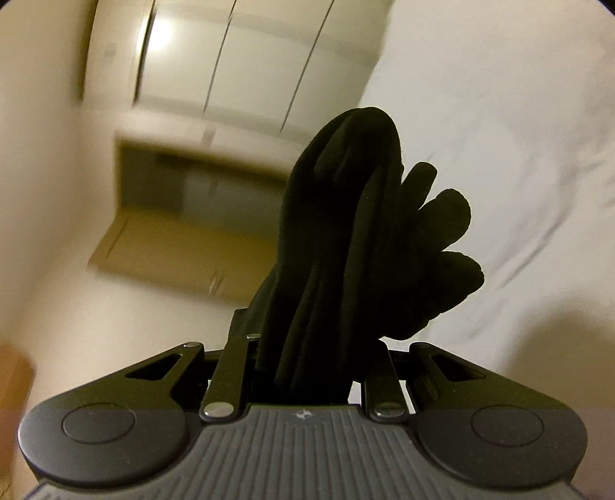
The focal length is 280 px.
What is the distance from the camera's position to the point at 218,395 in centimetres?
6.4

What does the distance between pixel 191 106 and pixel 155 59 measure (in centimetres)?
53.3

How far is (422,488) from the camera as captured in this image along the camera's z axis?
0.116 ft

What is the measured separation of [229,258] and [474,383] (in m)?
2.545

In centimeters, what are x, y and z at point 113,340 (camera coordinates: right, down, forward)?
(-134.8, 54.3, 168.9)

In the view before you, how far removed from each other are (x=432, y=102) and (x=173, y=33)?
2.023m

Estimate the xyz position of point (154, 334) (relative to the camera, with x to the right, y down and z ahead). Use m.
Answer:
(-1.079, 0.510, 1.865)

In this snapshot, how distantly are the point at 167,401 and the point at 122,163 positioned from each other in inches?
115.64

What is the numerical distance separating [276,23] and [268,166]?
3.911 feet

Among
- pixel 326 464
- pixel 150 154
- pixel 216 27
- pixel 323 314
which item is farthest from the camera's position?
pixel 150 154

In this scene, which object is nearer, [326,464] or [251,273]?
[326,464]

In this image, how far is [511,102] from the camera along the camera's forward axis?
36.1cm

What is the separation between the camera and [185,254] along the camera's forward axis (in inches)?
92.35

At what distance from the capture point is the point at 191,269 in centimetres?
226.5

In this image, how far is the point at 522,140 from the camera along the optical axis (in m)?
0.358

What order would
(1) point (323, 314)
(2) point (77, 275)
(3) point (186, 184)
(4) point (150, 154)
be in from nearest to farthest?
(1) point (323, 314), (2) point (77, 275), (4) point (150, 154), (3) point (186, 184)

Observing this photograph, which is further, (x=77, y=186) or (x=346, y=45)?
(x=77, y=186)

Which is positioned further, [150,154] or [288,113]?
[150,154]

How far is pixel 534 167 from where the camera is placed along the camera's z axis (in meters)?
0.340

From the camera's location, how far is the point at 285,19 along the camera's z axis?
4.885 ft

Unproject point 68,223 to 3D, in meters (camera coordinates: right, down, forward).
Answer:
(-2.261, -0.387, 2.090)

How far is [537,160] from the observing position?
0.335 metres

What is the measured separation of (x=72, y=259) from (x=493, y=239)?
9.027ft
